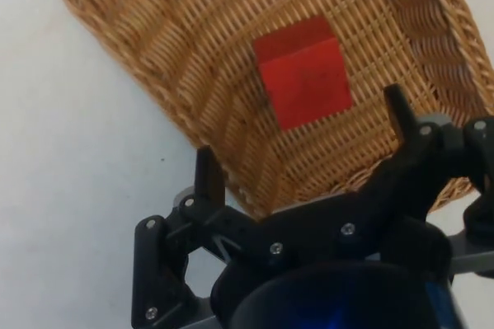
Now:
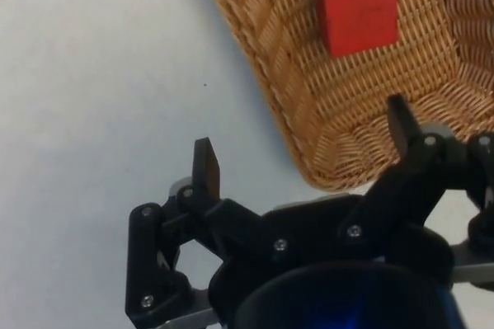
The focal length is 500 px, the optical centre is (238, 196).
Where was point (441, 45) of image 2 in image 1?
[415, 91]
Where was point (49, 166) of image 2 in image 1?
[18, 257]
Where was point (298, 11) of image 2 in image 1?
[245, 77]
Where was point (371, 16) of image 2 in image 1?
[316, 84]
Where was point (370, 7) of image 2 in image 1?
[313, 75]
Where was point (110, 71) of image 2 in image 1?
[61, 158]
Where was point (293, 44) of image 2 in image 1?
[246, 111]
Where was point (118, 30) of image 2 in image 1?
[60, 118]
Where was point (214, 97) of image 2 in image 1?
[175, 171]
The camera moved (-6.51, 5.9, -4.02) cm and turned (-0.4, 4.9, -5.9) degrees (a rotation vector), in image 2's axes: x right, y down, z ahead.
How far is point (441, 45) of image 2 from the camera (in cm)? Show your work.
Same point in image 1: (415, 91)
Lens distortion: small
Corrected for the turn = (415, 91) rotated by (0.4, -4.9, 5.9) degrees = (378, 106)
Shift in x = 378 - 441 = -63 px
Pixels from centre = 378 - 238 = 140 px
Depth = (focal length × move right - pixels from centre × move ahead) / shift = (500 × (-6.51) - 140 × (-4.02)) / (-63) = (-3255 - (-562.8)) / (-63) = -2692.2 / (-63) = 42.7 cm
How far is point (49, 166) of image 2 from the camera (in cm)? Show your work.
Same point in image 1: (18, 257)
Lens distortion: small
Corrected for the turn = (18, 257) rotated by (0.4, -4.9, 5.9) degrees = (-40, 230)
Shift in x = -40 - 49 = -89 px
Pixels from centre = -40 - 238 = -278 px
Depth = (focal length × move right - pixels from centre × move ahead) / shift = (500 × (-6.51) - (-278) × (-4.02)) / (-89) = (-3255 - 1117.56) / (-89) = -4372.56 / (-89) = 49.1 cm
